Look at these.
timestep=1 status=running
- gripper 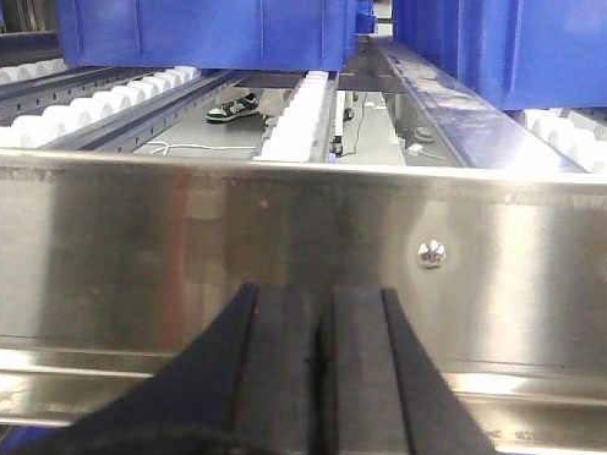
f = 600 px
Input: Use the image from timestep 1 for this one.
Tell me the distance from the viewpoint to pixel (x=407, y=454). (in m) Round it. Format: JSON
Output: {"value_m": 0.07}
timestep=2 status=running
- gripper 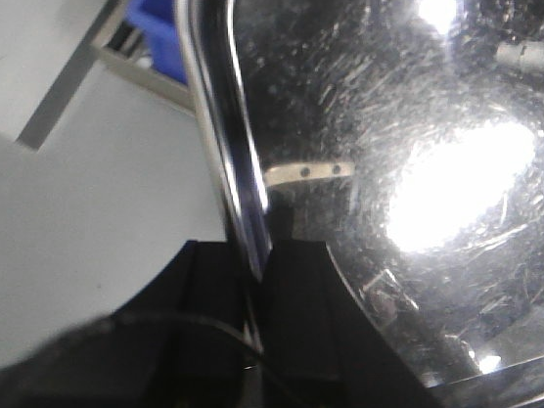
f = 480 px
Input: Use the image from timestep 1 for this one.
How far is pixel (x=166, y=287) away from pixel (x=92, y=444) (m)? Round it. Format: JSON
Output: {"value_m": 0.14}
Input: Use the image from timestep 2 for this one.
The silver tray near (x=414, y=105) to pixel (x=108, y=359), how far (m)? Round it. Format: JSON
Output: {"value_m": 0.10}
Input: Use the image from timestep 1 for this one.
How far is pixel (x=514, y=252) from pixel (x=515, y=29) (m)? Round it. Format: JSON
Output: {"value_m": 0.30}
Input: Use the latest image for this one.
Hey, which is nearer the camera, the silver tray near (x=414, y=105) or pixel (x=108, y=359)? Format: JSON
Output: {"value": "pixel (x=108, y=359)"}
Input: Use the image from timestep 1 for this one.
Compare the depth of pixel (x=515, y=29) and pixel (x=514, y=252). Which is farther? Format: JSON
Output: {"value": "pixel (x=515, y=29)"}
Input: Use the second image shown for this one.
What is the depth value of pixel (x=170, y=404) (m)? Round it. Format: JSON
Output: {"value_m": 0.07}
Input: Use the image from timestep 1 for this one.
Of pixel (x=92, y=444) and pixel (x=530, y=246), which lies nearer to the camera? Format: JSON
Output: {"value": "pixel (x=92, y=444)"}
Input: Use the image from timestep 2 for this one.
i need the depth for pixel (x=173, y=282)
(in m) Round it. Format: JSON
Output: {"value_m": 0.10}
